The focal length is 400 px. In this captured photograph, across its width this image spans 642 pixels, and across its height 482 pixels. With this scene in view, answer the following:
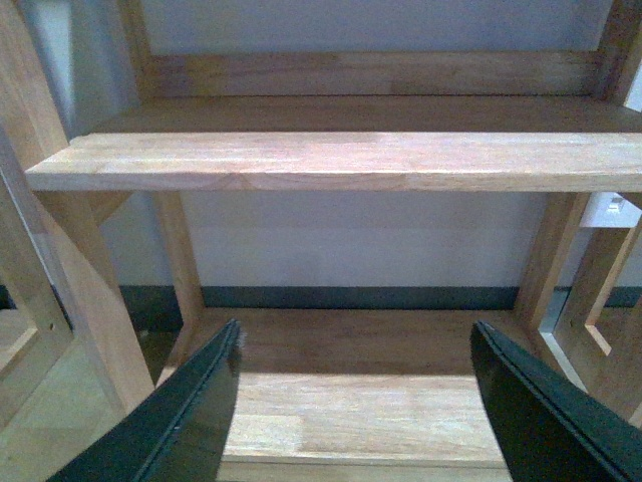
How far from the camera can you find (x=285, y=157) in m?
0.33

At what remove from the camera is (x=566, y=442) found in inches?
2.63

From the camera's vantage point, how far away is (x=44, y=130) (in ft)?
1.07

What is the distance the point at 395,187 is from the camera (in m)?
0.31

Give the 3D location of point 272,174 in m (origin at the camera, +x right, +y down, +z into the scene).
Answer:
(-0.037, -0.054, 0.306)

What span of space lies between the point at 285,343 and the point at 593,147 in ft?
1.73

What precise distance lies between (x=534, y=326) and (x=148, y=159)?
67.5cm

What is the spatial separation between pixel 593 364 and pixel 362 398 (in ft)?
1.25

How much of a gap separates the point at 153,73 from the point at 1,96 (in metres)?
0.28

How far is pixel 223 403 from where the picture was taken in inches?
3.41

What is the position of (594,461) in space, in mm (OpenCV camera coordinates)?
(43, 34, 62)

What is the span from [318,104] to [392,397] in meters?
0.44

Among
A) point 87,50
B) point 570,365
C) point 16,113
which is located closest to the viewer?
point 16,113

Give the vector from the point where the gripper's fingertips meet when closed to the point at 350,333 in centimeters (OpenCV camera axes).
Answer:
(4.5, 13.7, 61.3)

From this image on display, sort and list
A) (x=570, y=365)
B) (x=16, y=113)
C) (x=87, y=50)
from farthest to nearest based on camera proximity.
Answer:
1. (x=570, y=365)
2. (x=87, y=50)
3. (x=16, y=113)

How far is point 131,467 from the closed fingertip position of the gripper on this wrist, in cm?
5.6

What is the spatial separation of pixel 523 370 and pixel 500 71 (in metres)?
0.54

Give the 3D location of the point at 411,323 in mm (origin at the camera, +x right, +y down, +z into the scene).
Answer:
(166, 145, 730)

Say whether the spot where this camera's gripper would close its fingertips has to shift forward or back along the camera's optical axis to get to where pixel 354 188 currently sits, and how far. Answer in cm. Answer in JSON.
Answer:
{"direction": "forward", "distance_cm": 20.9}

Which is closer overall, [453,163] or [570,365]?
[453,163]

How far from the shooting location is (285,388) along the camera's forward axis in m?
0.63

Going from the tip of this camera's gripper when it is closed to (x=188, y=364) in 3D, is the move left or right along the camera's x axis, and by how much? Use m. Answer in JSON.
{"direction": "left", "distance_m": 0.035}

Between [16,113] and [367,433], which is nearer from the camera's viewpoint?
[16,113]

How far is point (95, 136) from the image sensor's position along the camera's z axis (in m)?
0.39

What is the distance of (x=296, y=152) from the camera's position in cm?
34.4

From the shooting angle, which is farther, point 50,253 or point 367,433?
point 367,433

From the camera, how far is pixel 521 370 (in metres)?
0.08
